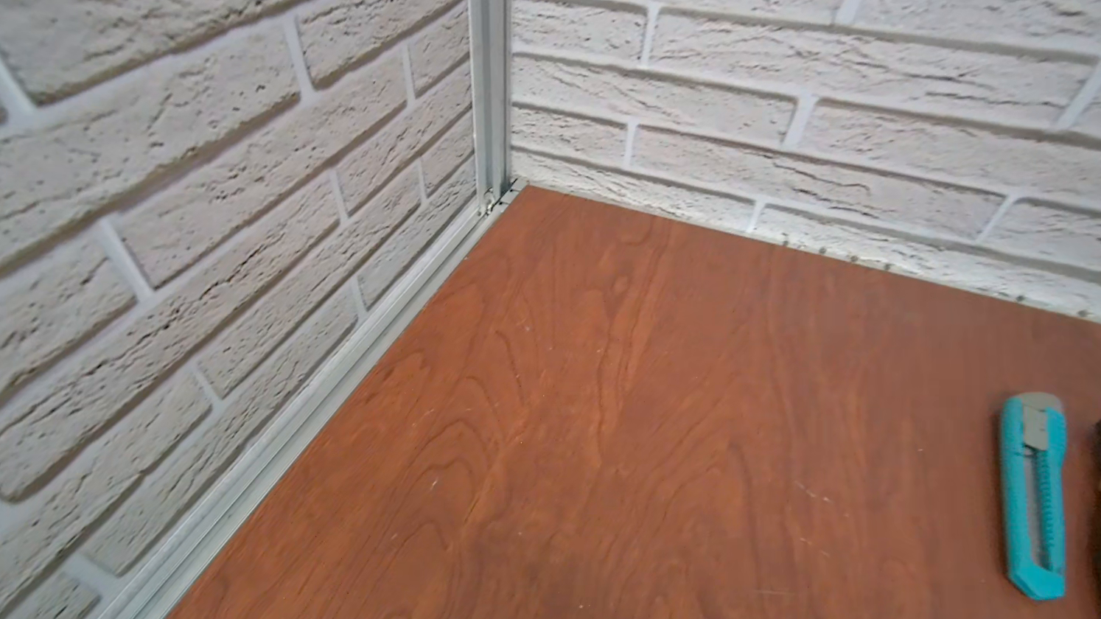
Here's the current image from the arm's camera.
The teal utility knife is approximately 3.4 centimetres in width.
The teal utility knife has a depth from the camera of 33.7 centimetres.
